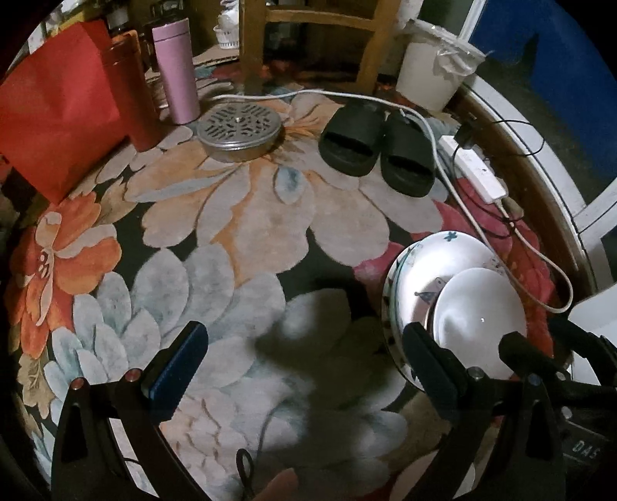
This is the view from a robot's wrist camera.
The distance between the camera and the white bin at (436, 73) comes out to 16.0 inches.
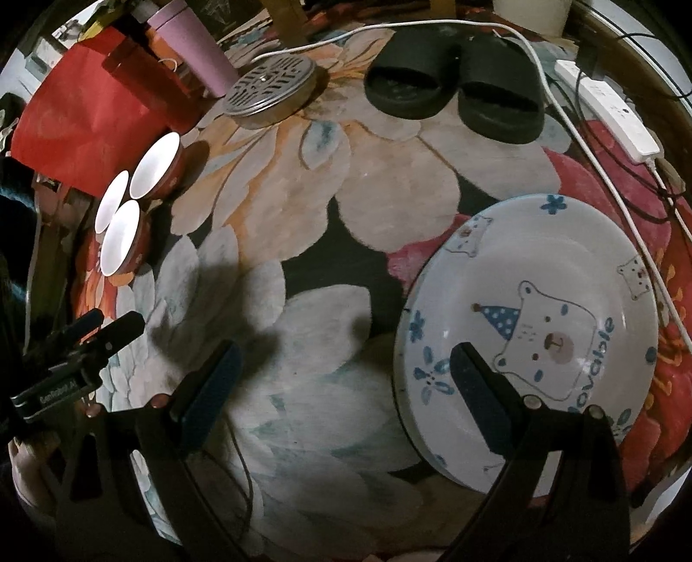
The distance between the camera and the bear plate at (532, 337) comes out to 5.3 inches.
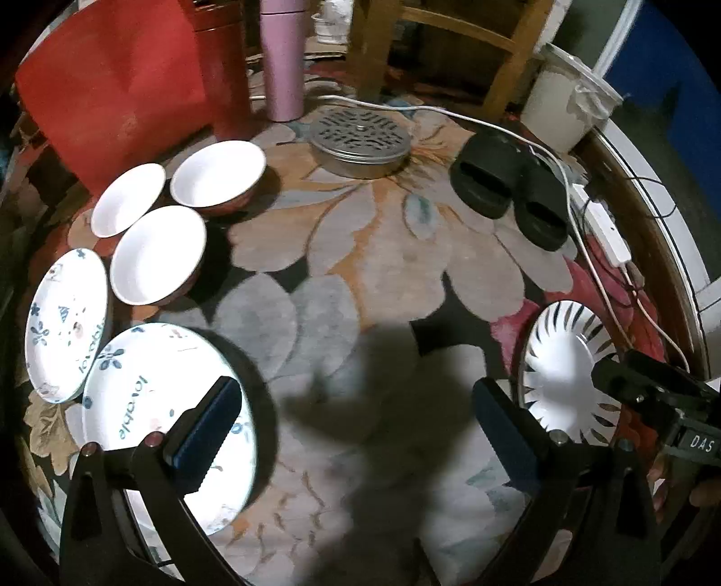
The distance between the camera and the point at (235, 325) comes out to 9.4 inches.
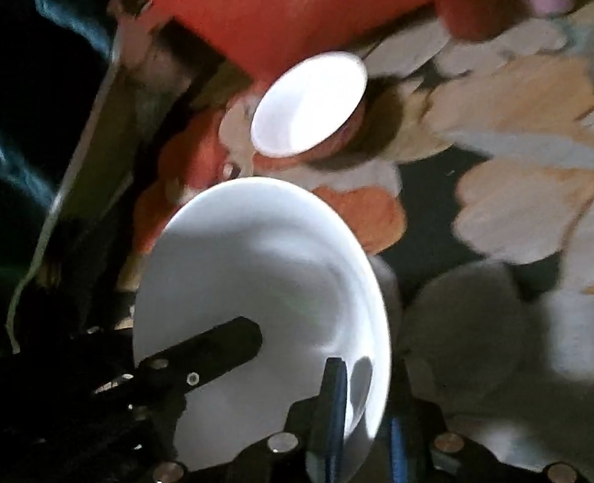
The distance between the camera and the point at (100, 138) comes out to 19.0 inches.
